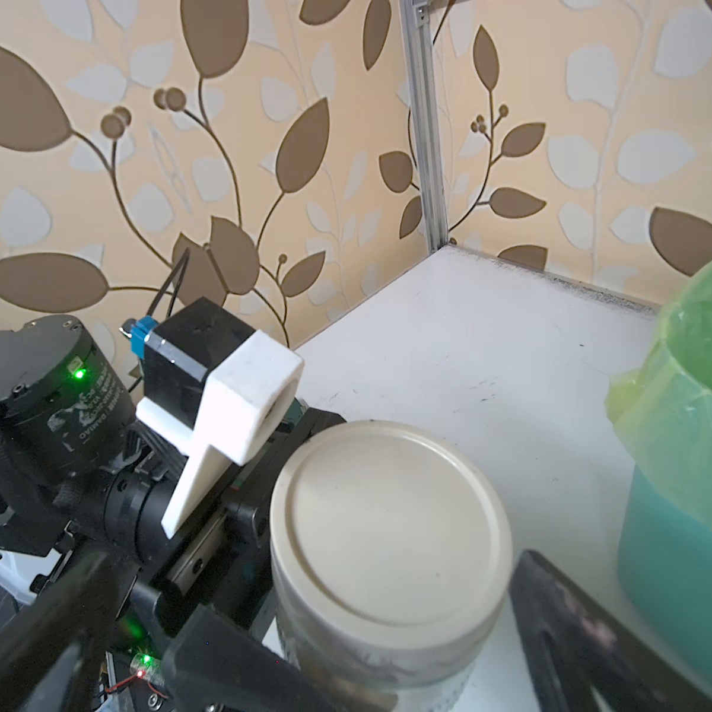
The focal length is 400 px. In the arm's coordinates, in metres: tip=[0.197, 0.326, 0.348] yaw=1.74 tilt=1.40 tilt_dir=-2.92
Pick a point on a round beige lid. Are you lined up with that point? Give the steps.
Round beige lid: at (391, 537)
Going straight down, the gripper lands at: (337, 620)
Error right in the picture ~ 0.017 m
Error up in the picture ~ 0.023 m
Picture right, in the arm's axes = (cos(yaw), sin(yaw)) = (cos(1.74), sin(1.74)) = (-0.168, 0.986)
Picture up, in the arm's axes = (-sin(yaw), cos(yaw)) = (-0.986, -0.168)
Move = error right * picture right + error up * picture up = 0.017 * (-0.168, 0.986) + 0.023 * (-0.986, -0.168) = (-0.026, 0.013) m
Goal = tip + move = (0.197, 0.326) + (-0.026, 0.013) = (0.171, 0.339) m
Length of the move = sqrt((-0.026)**2 + 0.013**2) = 0.029 m
Lined up (within 0.02 m)? 0.029 >= 0.02, so no
